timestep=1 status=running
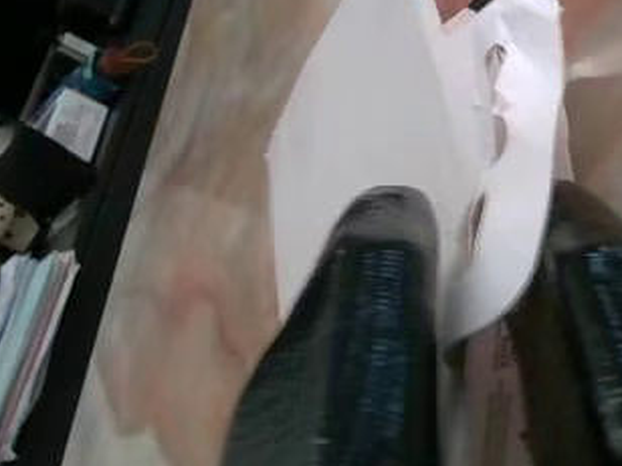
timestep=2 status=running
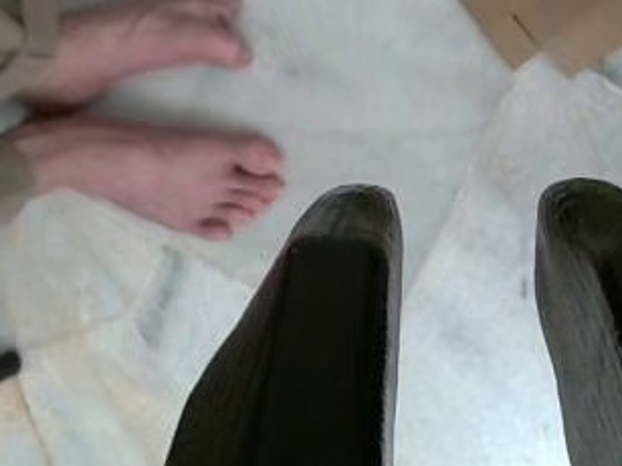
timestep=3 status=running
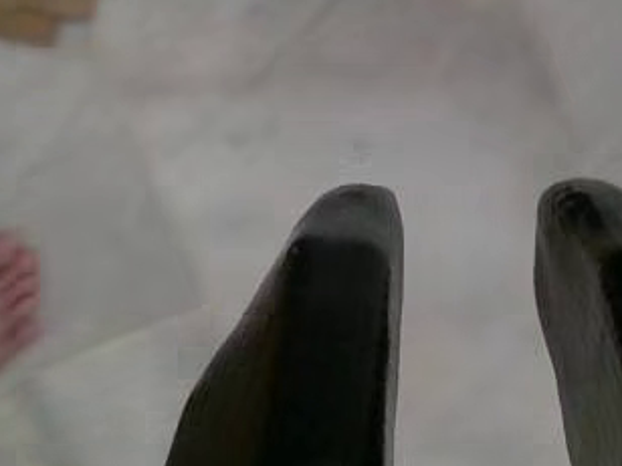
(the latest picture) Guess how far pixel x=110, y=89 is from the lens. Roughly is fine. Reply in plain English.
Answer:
From where the picture was taken, pixel x=110, y=89 is about 686 mm away.
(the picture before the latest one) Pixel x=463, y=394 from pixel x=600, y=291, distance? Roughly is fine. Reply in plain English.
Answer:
Pixel x=463, y=394 and pixel x=600, y=291 sit about 630 mm from each other.
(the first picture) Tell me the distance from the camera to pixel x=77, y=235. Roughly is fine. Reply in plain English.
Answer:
The z-distance from the camera to pixel x=77, y=235 is 962 mm.
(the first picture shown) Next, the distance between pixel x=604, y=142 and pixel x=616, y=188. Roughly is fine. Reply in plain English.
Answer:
The vector from pixel x=604, y=142 to pixel x=616, y=188 has a length of 10 mm.
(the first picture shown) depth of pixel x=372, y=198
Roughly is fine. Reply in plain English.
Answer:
The camera sees pixel x=372, y=198 at a depth of 91 mm.
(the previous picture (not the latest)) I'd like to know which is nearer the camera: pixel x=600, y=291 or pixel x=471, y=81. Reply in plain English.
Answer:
Checking pixel x=600, y=291 against pixel x=471, y=81, the one with less depth is pixel x=600, y=291.
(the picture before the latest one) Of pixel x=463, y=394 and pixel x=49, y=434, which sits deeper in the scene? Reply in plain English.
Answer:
Of pixel x=463, y=394 and pixel x=49, y=434, the one with the larger depth is pixel x=49, y=434.
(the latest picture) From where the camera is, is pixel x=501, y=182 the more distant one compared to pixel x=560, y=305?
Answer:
Yes.
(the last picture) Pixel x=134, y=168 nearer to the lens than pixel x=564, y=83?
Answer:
No.
